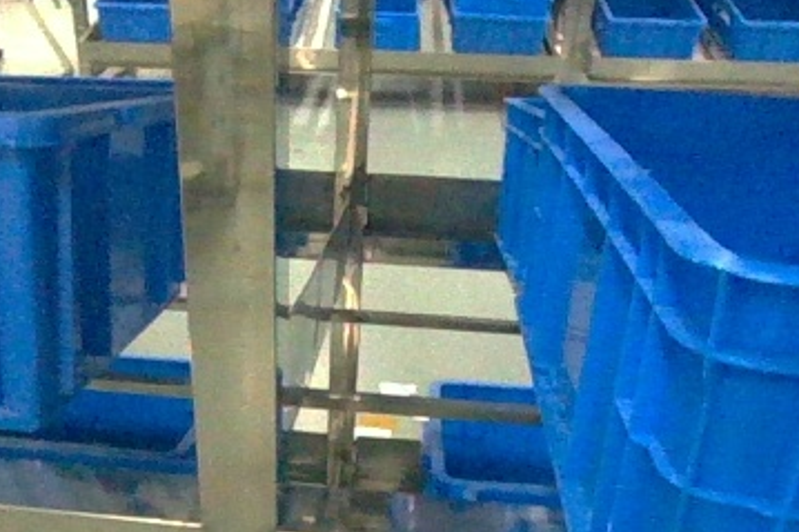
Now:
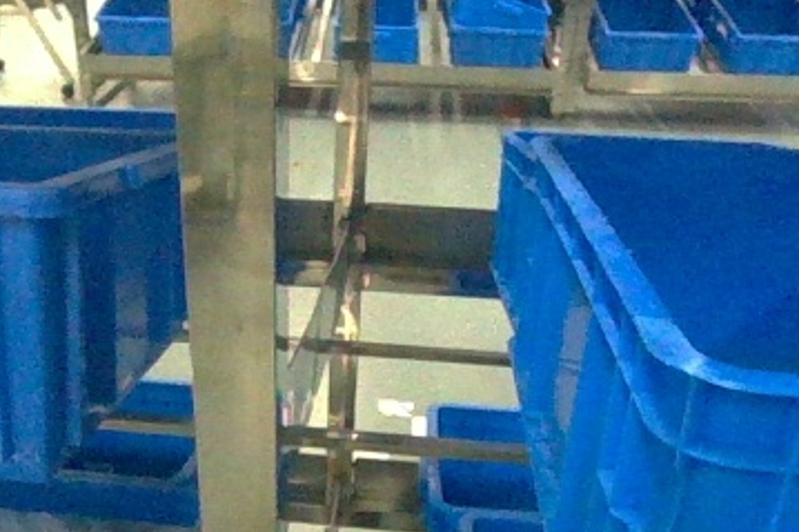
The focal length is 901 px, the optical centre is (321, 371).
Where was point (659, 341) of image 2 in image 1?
[685, 240]
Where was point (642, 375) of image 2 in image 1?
[664, 286]
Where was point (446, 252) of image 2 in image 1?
[449, 222]
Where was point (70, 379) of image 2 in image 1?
[62, 325]
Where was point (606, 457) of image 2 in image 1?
[624, 385]
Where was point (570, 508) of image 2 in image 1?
[584, 447]
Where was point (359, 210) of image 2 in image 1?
[360, 181]
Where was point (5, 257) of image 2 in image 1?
out of view
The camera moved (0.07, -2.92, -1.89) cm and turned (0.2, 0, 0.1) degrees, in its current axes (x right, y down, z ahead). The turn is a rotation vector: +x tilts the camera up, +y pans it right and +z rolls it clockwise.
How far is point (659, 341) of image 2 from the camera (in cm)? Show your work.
In image 1: (685, 240)
Lens distortion: small
Corrected for the turn = (685, 240) rotated by (-0.2, 0, -0.1) degrees = (685, 243)
Shift in y = 243 − 341 = -98 px
Pixels from centre = 243 − 371 = -128 px
Depth = (focal length × move down − pixels from centre × move ahead) / shift = (901 × (-2.92) − (-128) × (-1.89)) / (-98) = (-2630.92 − 241.92) / (-98) = -2872.84 / (-98) = 29.3 cm
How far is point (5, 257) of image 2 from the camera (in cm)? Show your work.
In image 1: out of view, so can't triangulate
Depth ≈ 47.3 cm
